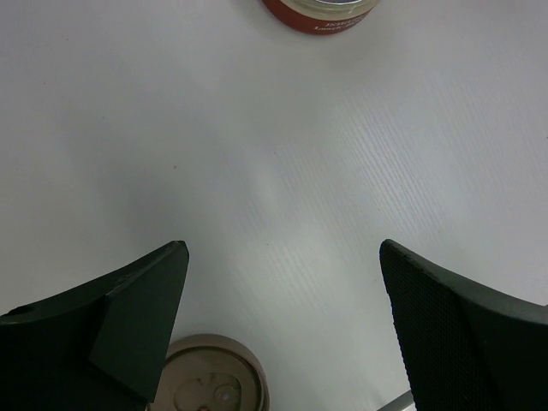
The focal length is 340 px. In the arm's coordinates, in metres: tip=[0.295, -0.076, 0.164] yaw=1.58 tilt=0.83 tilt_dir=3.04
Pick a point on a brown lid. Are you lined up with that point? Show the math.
Brown lid: pixel (210, 374)
Spot straight below the gripper: (262, 220)
Error right in the picture: about -0.047 m
Error up in the picture: about -0.138 m
Picture right, in the arm's axes = (cos(yaw), sin(yaw)) = (cos(1.58), sin(1.58)) = (-0.009, 1.000)
Picture up, in the arm's axes = (-sin(yaw), cos(yaw)) = (-1.000, -0.009)
Move = error right * picture right + error up * picture up = -0.047 * (-0.009, 1.000) + (-0.138) * (-1.000, -0.009) = (0.138, -0.046) m
Target = tip + move = (0.295, -0.076) + (0.138, -0.046) = (0.433, -0.122) m
Length of the move = sqrt(0.138^2 + (-0.046)^2) = 0.145 m
Lined up (within 0.02 m)? 0.145 >= 0.02, so no
